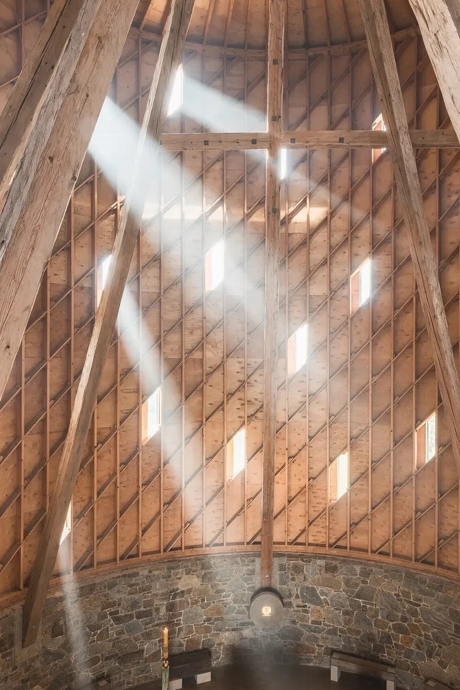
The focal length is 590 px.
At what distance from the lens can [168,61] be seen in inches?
240

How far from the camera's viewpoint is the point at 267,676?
9.11 m

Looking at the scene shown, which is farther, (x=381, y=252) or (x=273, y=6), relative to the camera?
(x=381, y=252)

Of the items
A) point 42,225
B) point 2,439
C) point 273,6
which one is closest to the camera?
point 42,225

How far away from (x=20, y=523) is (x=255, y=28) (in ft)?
26.7

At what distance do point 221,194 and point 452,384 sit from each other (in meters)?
4.92

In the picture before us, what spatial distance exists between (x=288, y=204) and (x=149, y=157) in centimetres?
348

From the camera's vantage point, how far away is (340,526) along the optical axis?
940 cm

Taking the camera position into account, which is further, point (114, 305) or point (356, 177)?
point (356, 177)

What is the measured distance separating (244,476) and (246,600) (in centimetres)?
206

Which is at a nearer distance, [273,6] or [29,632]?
[273,6]

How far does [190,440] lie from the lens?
9.42 m

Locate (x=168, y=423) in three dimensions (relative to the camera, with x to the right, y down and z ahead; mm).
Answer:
(-937, 1246, 9294)

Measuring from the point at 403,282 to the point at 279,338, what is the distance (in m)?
2.14

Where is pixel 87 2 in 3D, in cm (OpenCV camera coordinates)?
(-58, -141, 251)

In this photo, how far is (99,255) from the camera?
348 inches

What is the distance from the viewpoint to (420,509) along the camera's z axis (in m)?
8.70

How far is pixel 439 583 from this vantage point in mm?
8372

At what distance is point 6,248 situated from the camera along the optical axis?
2264mm

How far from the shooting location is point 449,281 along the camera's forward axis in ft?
27.5

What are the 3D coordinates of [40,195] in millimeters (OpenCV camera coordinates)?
(-728, -577, 2353)

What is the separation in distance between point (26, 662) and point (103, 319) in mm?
5052

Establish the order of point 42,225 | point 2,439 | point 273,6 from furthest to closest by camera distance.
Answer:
1. point 2,439
2. point 273,6
3. point 42,225
